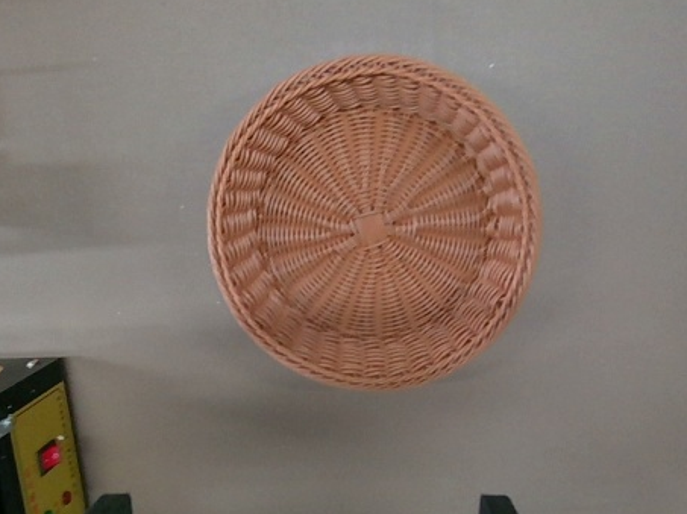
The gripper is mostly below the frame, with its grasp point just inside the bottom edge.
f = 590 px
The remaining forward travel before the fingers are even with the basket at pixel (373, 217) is 41 centimeters.
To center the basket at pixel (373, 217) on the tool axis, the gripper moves 3 centimeters right and 8 centimeters up.
